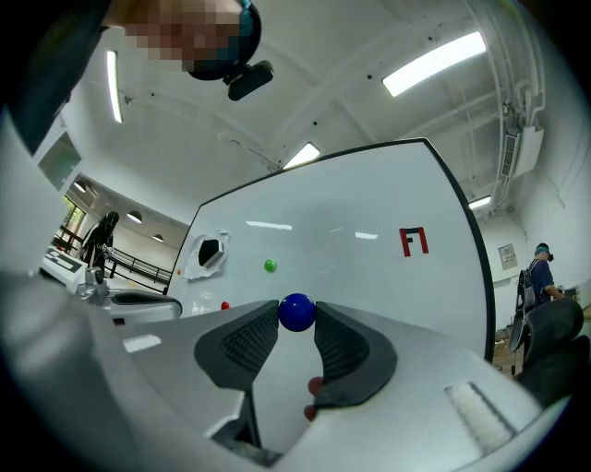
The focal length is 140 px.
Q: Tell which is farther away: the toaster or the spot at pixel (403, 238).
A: I'd need a view that shows the toaster, and this one doesn't.
